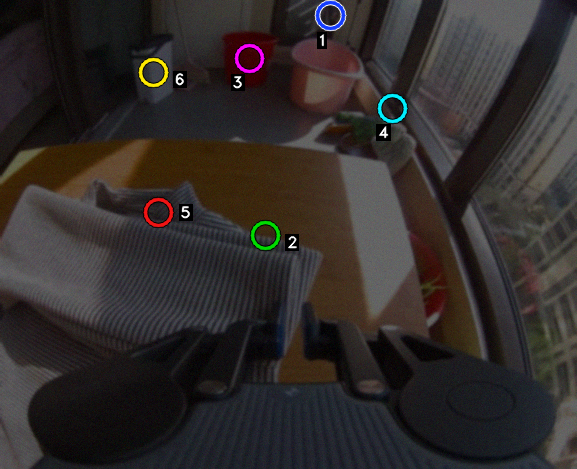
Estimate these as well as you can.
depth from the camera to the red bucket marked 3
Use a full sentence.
In this image, the depth of the red bucket marked 3 is roughly 1260 millimeters.

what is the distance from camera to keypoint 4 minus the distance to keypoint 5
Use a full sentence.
Along the optical axis, keypoint 4 is offset behind keypoint 5 by 945 millimeters.

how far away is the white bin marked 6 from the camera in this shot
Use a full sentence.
The depth of the white bin marked 6 is 1080 millimeters.

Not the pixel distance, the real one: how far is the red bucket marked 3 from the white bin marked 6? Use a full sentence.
distance from the red bucket marked 3 to the white bin marked 6 is roughly 544 millimeters

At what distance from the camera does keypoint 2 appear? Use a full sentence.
The depth of keypoint 2 is 240 millimeters.

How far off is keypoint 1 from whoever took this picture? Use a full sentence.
Keypoint 1 sits 1254 millimeters from the camera.

